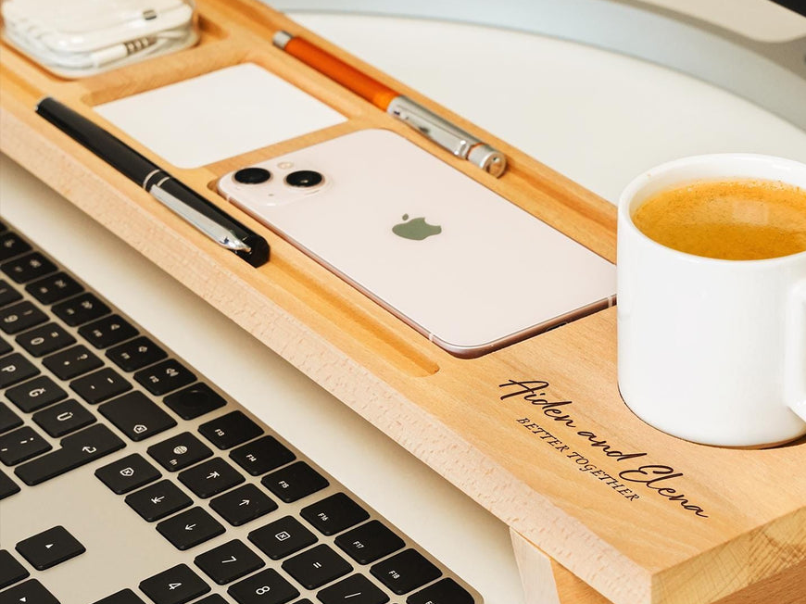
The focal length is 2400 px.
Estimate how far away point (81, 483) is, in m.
0.84
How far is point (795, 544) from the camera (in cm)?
72.9
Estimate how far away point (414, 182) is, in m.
0.91
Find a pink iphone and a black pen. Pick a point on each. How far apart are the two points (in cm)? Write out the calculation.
Pink iphone: at (424, 238), depth ≈ 87.3 cm
Black pen: at (157, 183), depth ≈ 89.2 cm
Offset in the image plane ≈ 10.3 cm
Depth offset = 89.2 - 87.3 = 1.9 cm
Total distance = √(offset in the image plane² + depth offset²) = √(10.3² + 1.9²) = 10.5 cm
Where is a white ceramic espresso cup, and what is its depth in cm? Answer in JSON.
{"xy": [739, 320], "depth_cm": 72.4}
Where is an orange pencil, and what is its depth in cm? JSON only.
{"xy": [395, 104], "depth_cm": 95.6}
